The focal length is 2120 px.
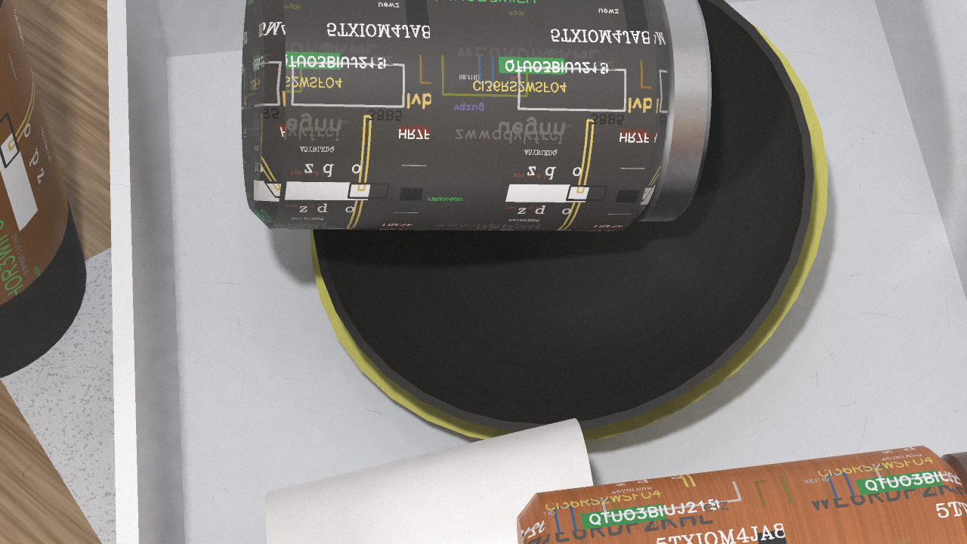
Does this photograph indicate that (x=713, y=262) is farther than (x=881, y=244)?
No

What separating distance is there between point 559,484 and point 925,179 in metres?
0.24

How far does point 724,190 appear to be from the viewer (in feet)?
2.45

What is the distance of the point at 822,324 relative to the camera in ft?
2.53

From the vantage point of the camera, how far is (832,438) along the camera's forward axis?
29.24 inches

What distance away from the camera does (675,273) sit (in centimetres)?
74.4

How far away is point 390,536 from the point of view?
0.64 meters

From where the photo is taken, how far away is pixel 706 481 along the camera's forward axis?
581mm

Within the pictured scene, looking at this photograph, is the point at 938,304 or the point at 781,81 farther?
the point at 938,304

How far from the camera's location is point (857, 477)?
575 millimetres

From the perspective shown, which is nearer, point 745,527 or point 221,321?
point 745,527

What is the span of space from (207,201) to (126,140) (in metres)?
0.14

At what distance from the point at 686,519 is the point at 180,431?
24.3 cm

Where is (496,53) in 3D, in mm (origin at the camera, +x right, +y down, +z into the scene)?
(4, -69, 668)

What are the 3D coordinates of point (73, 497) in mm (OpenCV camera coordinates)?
(-142, 78, 736)

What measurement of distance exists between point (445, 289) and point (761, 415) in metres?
0.12

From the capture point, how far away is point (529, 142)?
2.207 ft
